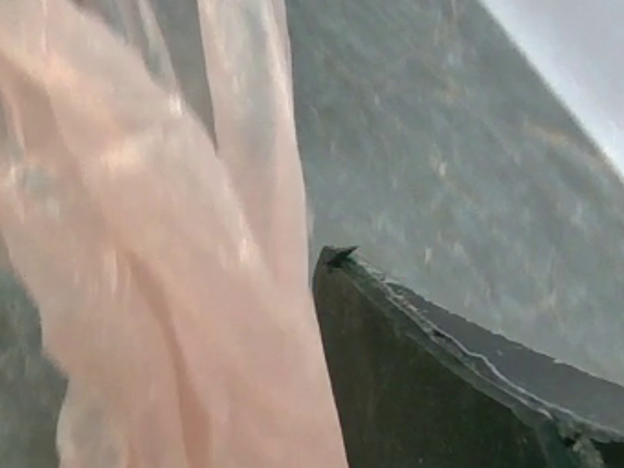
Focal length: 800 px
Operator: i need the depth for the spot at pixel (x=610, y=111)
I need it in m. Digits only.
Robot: 0.660
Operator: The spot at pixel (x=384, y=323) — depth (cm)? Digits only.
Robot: 11.6
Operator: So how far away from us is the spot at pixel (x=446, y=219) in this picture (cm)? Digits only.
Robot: 52.3
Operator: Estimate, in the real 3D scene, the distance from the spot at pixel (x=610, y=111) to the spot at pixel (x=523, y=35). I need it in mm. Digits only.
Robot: 92
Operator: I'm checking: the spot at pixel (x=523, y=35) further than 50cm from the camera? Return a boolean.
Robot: true
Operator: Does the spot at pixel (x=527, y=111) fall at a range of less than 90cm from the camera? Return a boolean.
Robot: true
